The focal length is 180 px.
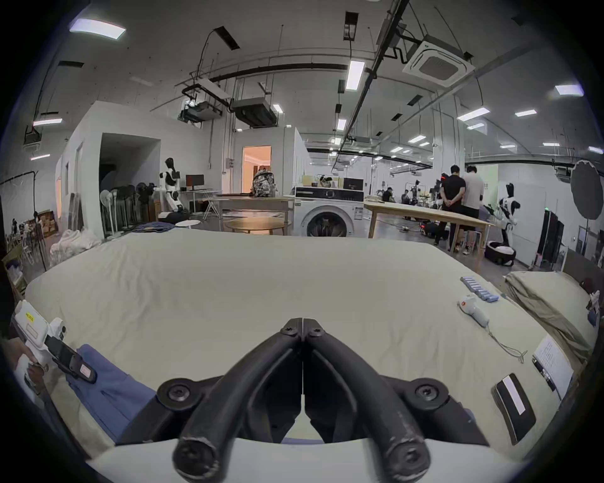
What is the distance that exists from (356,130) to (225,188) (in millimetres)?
6717

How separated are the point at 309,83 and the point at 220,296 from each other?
788.2cm

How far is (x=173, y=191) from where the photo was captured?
3.182 m

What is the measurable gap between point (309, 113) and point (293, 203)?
26.499ft

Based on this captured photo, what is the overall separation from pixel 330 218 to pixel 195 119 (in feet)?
20.901

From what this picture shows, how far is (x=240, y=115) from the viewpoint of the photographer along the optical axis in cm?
452.8

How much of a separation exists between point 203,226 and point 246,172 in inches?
150.76

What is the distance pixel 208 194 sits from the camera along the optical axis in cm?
538.4

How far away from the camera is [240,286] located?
1.589ft

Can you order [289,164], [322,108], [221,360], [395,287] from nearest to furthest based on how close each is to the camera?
[221,360]
[395,287]
[289,164]
[322,108]

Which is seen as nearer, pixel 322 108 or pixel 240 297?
pixel 240 297

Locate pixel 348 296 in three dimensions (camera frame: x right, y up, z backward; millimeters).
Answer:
(127, -151, -463)

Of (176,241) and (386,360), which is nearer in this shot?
(386,360)

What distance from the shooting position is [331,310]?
1.342ft

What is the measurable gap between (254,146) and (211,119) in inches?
77.43

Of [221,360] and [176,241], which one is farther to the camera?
[176,241]

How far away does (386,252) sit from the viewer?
80.2 cm

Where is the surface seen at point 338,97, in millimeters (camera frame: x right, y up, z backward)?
(1620, 6272, -6066)

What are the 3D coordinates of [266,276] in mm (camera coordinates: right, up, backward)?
(-112, -111, -559)

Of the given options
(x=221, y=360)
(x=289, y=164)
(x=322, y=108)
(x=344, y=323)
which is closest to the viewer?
(x=221, y=360)

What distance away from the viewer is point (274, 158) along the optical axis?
6043 millimetres

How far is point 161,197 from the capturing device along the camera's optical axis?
3.951 metres

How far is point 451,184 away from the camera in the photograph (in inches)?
94.65
